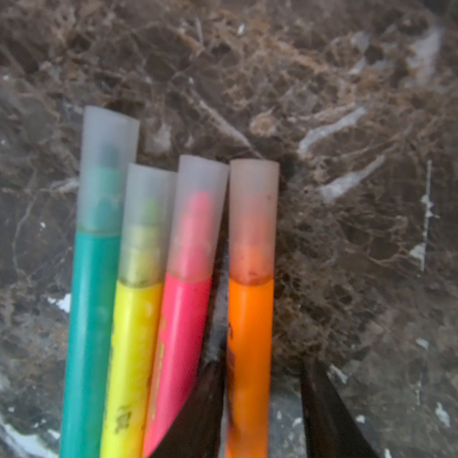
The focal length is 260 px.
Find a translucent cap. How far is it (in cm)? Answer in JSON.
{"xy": [253, 210], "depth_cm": 7.7}
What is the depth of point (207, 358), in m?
0.099
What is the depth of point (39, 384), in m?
0.106
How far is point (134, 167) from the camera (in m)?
0.078
